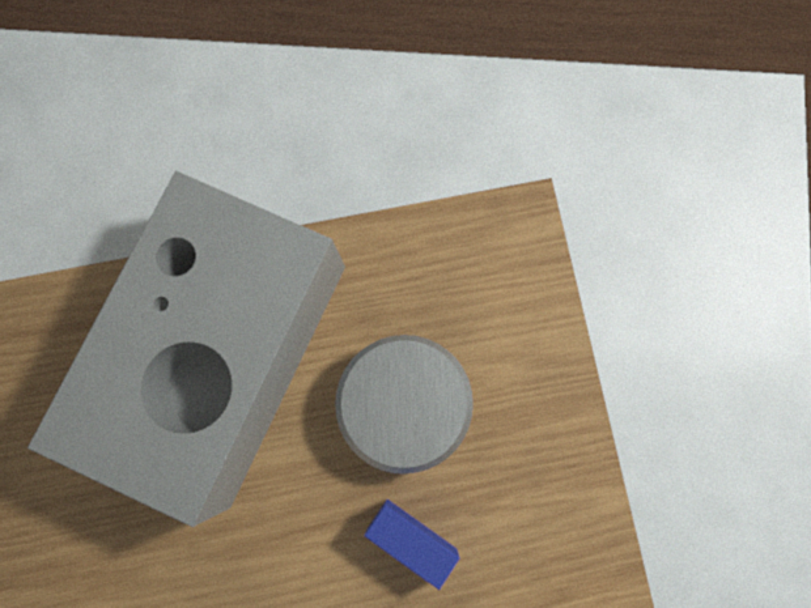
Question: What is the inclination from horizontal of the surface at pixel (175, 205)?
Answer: 0°

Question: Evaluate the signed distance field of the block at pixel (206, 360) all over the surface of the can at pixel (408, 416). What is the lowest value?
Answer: 0.033 meters

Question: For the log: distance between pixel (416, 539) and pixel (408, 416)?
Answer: 0.072 meters

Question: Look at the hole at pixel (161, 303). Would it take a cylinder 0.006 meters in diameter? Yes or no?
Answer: Yes

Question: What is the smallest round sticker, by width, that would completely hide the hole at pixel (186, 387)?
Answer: 0.051 meters

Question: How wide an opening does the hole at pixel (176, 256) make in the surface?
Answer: 0.023 meters

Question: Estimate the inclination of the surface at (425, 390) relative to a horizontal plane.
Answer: 0°

